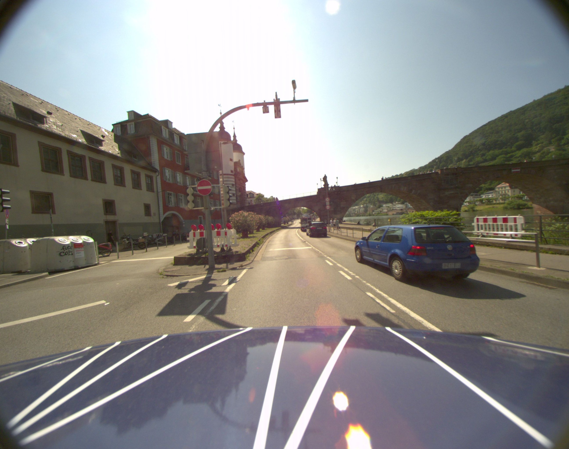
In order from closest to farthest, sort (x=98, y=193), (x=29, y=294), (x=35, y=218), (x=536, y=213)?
1. (x=29, y=294)
2. (x=35, y=218)
3. (x=98, y=193)
4. (x=536, y=213)

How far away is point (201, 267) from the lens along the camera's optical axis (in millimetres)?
8382

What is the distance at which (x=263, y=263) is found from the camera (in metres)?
9.15

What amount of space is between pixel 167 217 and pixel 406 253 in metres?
35.2

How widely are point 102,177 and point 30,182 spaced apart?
19.8ft

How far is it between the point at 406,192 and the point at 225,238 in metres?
52.2

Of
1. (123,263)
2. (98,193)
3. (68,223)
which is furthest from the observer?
(98,193)

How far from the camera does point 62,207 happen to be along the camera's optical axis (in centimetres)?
1668

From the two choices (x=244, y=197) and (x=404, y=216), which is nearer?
(x=404, y=216)

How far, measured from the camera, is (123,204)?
22.8 meters

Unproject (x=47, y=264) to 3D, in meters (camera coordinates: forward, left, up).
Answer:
(8.50, 10.14, -1.60)

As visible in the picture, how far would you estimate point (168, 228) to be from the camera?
32.3 meters

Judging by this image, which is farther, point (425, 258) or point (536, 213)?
point (536, 213)

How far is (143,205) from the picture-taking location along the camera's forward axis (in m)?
25.8

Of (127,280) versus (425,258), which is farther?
(127,280)

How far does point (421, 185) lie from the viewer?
47920mm

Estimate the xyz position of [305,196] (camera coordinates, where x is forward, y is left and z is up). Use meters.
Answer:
(52.02, -5.21, 7.98)

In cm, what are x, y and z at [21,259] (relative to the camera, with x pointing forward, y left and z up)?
(885, 1168, -147)

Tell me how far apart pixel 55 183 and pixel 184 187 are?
19.0m

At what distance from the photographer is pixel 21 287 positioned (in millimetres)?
6616

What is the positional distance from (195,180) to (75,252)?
107 feet

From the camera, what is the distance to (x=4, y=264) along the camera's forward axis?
864 centimetres

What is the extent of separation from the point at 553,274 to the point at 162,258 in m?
16.3
